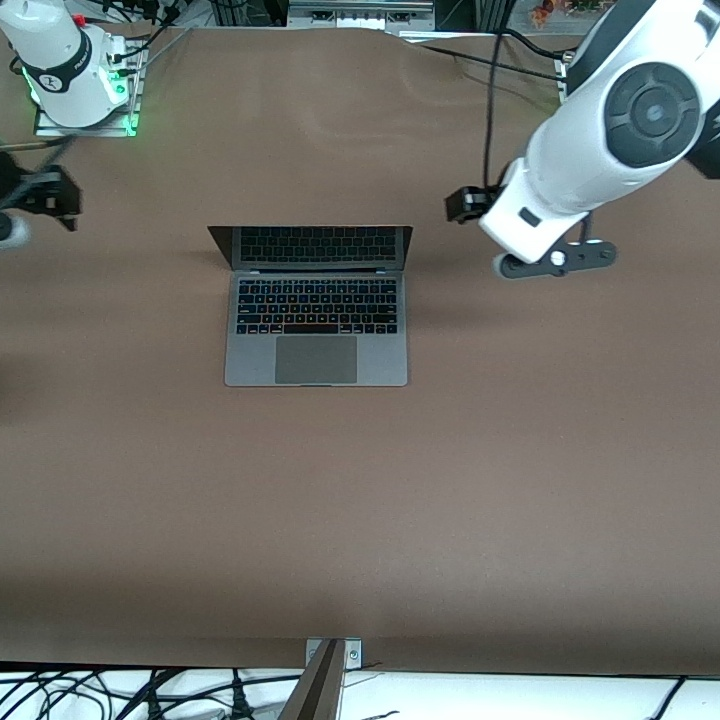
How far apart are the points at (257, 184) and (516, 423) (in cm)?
63.8
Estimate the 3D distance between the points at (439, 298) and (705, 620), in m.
0.646
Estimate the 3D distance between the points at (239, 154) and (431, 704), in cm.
99.0
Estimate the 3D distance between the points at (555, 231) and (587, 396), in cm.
57.3
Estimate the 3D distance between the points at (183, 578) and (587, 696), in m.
0.622
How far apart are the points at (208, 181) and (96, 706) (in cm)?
88.7
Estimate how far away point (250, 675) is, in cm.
95.8
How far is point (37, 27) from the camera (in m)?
1.047
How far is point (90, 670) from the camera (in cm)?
95.5
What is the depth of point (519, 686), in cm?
95.4
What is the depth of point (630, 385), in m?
1.095
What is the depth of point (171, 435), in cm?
106.6
